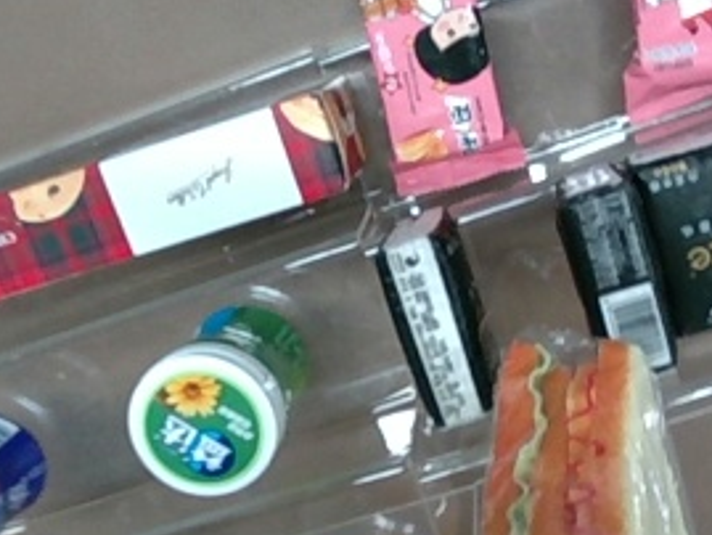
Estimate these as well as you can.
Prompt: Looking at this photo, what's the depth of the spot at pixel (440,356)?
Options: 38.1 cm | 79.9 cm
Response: 38.1 cm

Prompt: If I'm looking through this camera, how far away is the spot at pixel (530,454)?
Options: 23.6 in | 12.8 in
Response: 12.8 in

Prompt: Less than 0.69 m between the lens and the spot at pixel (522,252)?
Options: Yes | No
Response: Yes

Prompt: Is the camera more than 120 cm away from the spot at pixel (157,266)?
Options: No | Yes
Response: No

